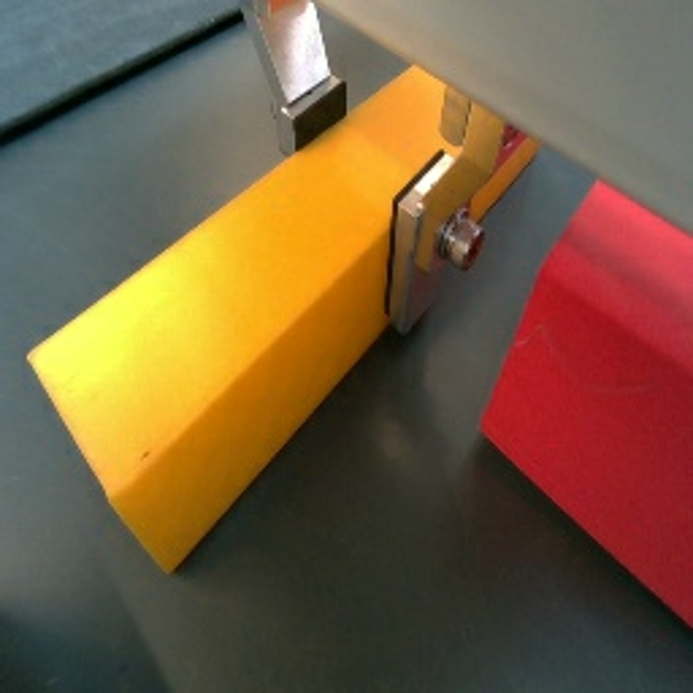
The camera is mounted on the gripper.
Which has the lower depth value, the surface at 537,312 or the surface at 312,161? Between the surface at 537,312 and the surface at 312,161, the one more in the foreground is the surface at 537,312.
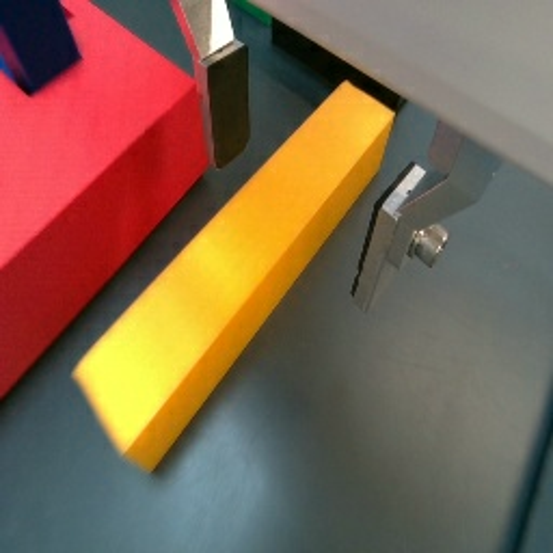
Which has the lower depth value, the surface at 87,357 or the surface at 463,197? Between the surface at 87,357 and the surface at 463,197, the one more in the foreground is the surface at 463,197.
